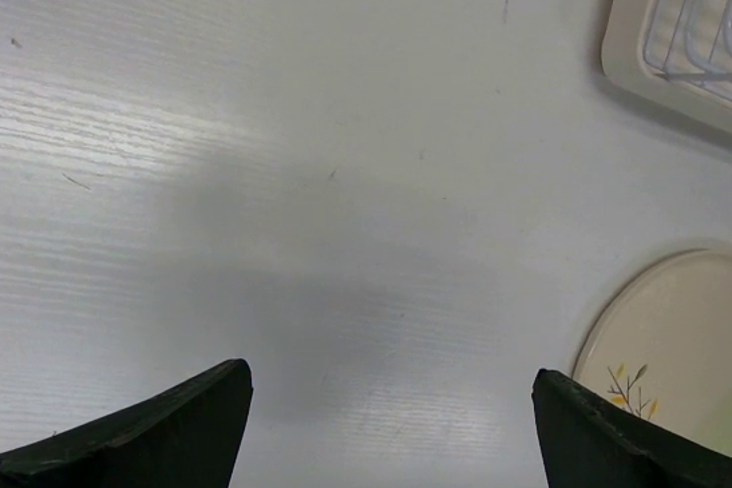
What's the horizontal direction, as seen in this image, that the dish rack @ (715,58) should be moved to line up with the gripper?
left

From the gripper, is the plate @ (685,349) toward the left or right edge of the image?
right

